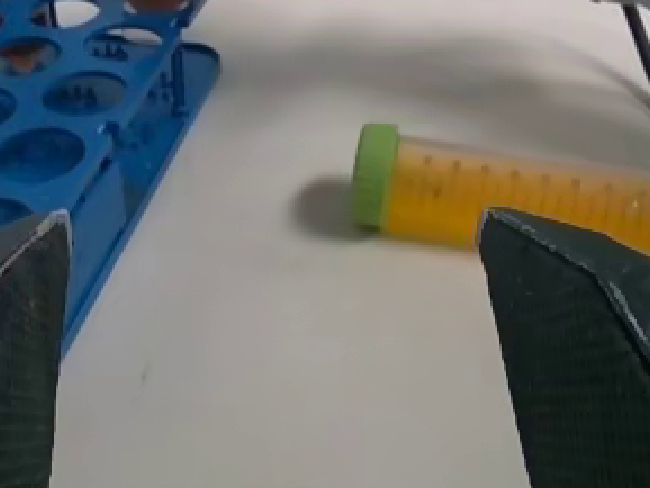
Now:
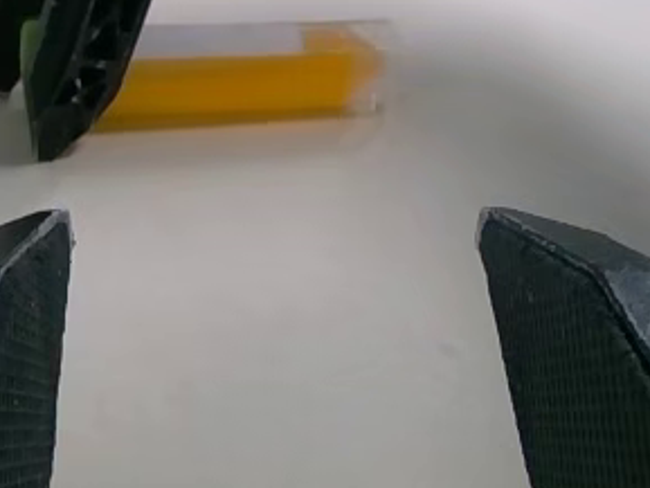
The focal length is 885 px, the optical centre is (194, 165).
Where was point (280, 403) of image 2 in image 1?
hidden
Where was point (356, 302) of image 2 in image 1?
hidden
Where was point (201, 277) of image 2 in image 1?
hidden
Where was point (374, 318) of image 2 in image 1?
hidden
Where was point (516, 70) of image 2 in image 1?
out of view
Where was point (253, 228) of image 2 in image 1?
hidden
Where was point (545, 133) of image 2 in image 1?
out of view
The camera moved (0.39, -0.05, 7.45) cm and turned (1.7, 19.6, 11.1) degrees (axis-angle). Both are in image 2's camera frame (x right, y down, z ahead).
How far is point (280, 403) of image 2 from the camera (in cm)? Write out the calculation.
Same point in image 1: hidden, so can't triangulate
Estimated depth ≈ 18.4 cm
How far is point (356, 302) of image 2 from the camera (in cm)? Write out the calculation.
Same point in image 1: hidden, so can't triangulate
Estimated depth ≈ 21.0 cm
